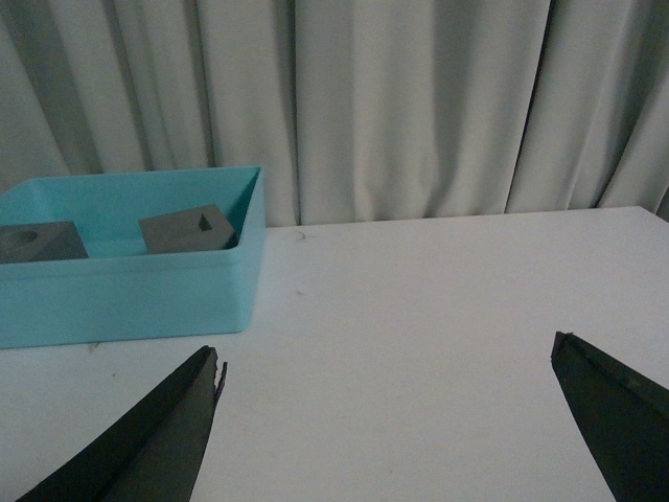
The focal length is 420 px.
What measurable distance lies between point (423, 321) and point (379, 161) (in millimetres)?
263

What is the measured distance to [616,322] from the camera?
43.2cm

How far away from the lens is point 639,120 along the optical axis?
575 mm

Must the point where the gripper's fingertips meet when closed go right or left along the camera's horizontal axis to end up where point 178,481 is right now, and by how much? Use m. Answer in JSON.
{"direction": "left", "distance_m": 0.038}

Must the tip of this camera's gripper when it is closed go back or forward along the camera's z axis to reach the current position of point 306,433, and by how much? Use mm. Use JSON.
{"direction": "forward", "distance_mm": 229}

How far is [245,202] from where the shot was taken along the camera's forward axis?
588 mm

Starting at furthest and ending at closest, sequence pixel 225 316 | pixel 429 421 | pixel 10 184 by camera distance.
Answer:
1. pixel 10 184
2. pixel 225 316
3. pixel 429 421

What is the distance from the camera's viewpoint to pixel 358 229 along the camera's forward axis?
24.35 inches

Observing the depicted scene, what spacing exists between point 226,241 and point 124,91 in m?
0.259

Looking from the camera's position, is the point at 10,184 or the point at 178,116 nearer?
the point at 178,116

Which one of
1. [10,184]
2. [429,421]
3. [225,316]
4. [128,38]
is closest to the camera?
[429,421]

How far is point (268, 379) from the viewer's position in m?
0.378

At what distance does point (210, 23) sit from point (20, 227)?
31.7cm

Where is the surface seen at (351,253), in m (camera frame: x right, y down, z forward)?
(0.022, -0.003, 0.560)

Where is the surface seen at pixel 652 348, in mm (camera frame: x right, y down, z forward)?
(307, 90, 398)

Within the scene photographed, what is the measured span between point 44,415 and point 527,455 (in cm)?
39.1

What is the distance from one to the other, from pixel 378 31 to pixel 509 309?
1.185 ft

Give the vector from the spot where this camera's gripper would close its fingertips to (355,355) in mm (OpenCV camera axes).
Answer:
(12, 73, 301)

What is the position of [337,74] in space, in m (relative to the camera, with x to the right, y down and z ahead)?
(0.002, -0.224, 0.512)

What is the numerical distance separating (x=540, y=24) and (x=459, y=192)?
23.5cm

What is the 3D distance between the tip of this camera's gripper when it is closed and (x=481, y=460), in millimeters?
262

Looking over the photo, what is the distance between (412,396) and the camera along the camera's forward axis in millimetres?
357

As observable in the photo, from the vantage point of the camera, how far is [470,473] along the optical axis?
0.976ft

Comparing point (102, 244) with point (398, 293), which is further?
point (102, 244)

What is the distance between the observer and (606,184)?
645 millimetres

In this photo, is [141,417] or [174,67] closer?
[141,417]

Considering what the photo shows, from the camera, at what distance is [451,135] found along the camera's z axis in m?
0.585
